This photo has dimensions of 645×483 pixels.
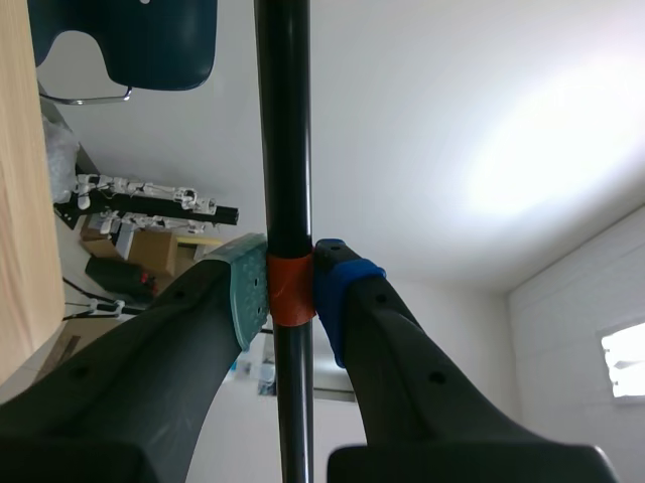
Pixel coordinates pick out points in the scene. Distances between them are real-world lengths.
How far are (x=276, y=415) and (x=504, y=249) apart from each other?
1.721 meters

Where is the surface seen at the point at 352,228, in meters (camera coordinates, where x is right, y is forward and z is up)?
(0.127, 2.163, 0.056)

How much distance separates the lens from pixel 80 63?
1.348 meters

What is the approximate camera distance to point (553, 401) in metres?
2.061

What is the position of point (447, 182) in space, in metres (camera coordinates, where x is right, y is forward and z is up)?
(0.510, 1.691, 0.243)

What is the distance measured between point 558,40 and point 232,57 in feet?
3.194

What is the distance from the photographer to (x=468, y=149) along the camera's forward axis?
1.497 meters

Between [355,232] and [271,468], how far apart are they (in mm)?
1519

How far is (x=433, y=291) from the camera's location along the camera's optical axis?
105.92 inches

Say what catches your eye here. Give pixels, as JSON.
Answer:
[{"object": "orange band", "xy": [292, 294]}]

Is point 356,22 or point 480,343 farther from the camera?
point 480,343

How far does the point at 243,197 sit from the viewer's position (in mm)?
2029

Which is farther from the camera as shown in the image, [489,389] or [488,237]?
[489,389]

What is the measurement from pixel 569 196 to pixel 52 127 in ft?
6.981

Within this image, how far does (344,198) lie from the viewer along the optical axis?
1.917 meters

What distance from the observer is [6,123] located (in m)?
0.419

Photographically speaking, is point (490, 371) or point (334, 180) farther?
point (490, 371)

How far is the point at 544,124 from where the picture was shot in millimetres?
1334
